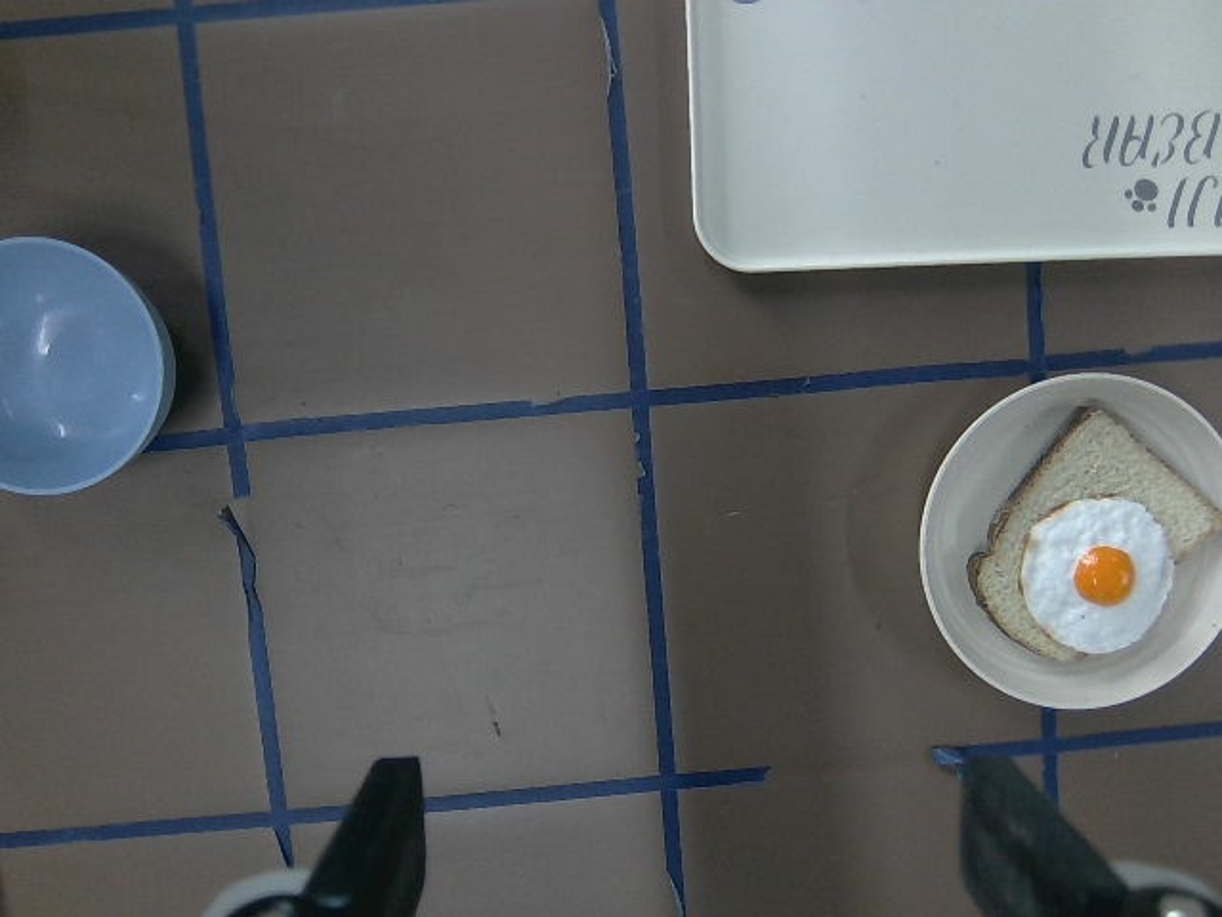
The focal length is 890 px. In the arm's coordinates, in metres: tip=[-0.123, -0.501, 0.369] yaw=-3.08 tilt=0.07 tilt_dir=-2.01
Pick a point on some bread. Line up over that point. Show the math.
Bread: pixel (1096, 459)
Where the gripper would land: (620, 529)
Error right in the image ≈ 0.278 m
Error up in the image ≈ 0.037 m
Image right, in the arm's axes = (cos(yaw), sin(yaw)) = (cos(-3.08), sin(-3.08)) = (-0.998, -0.062)
Image up, in the arm's axes = (-sin(yaw), cos(yaw)) = (0.062, -0.998)
Move = error right · image right + error up · image up = 0.278 · (-0.998, -0.062) + 0.037 · (0.062, -0.998) = (-0.275, -0.054) m
Goal = tip + move = (-0.123, -0.501) + (-0.275, -0.054) = (-0.398, -0.555) m
Distance to move = √((-0.275)² + (-0.054)²) = 0.280 m
Lined up to begin with (within 0.02 m)? 0.280 ≥ 0.02, so no
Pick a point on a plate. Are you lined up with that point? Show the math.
Plate: pixel (982, 469)
Where the gripper would land: (620, 529)
Error right in the image ≈ 0.216 m
Error up in the image ≈ 0.032 m
Image right, in the arm's axes = (cos(yaw), sin(yaw)) = (cos(-3.08), sin(-3.08)) = (-0.998, -0.062)
Image up, in the arm's axes = (-sin(yaw), cos(yaw)) = (0.062, -0.998)
Move = error right · image right + error up · image up = 0.216 · (-0.998, -0.062) + 0.032 · (0.062, -0.998) = (-0.214, -0.045) m
Goal = tip + move = (-0.123, -0.501) + (-0.214, -0.045) = (-0.337, -0.546) m
Distance to move = √((-0.214)² + (-0.045)²) = 0.219 m
Lined up (within 0.02 m)? 0.219 ≥ 0.02, so no
